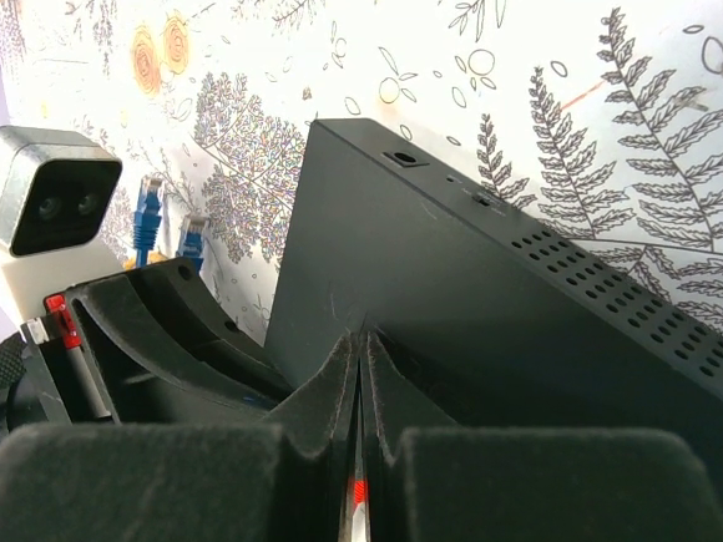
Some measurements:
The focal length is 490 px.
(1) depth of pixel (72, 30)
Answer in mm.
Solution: 344 mm
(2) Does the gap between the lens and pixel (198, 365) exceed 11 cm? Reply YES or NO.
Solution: YES
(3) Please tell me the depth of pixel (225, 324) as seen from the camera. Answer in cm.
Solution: 21.6 cm
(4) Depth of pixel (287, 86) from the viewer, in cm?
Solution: 19.1 cm
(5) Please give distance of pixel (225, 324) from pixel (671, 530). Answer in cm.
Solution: 20.3 cm
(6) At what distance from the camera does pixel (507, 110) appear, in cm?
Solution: 12.9 cm
